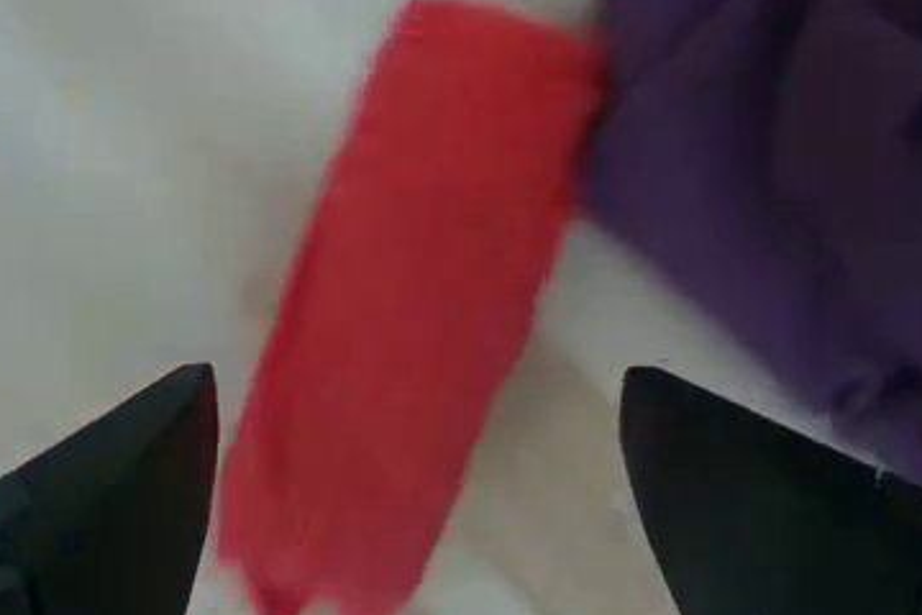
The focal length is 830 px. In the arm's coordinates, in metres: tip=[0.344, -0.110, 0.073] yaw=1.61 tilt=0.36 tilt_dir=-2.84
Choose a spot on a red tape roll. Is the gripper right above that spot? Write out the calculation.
Red tape roll: at (403, 390)
Going straight down, the gripper lands at: (428, 352)
Gap right in the picture ≈ -0.005 m
Gap up in the picture ≈ -0.008 m
Picture right, in the arm's axes = (cos(yaw), sin(yaw)) = (cos(1.61), sin(1.61)) = (-0.039, 0.999)
Picture up, in the arm's axes = (-sin(yaw), cos(yaw)) = (-0.999, -0.039)
Move = gap right × picture right + gap up × picture up = -0.005 × (-0.039, 0.999) + (-0.008) × (-0.999, -0.039) = (0.008, -0.005) m
Target = tip + move = (0.344, -0.110) + (0.008, -0.005) = (0.352, -0.115) m
Length of the move = √(0.008² + (-0.005)²) = 0.009 m
Lined up (within 0.02 m)? 0.009 < 0.02, so yes
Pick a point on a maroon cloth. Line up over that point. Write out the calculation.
Maroon cloth: at (918, 121)
Going straight down, the gripper lands at: (428, 352)
Gap right in the picture ≈ 0.066 m
Gap up in the picture ≈ 0.037 m
Picture right, in the arm's axes = (cos(yaw), sin(yaw)) = (cos(1.61), sin(1.61)) = (-0.039, 0.999)
Picture up, in the arm's axes = (-sin(yaw), cos(yaw)) = (-0.999, -0.039)
Move = gap right × picture right + gap up × picture up = 0.066 × (-0.039, 0.999) + 0.037 × (-0.999, -0.039) = (-0.040, 0.064) m
Target = tip + move = (0.344, -0.110) + (-0.040, 0.064) = (0.304, -0.046) m
Length of the move = √((-0.040)² + 0.064²) = 0.075 m
Lined up to begin with (within 0.02 m)? 0.075 ≥ 0.02, so no
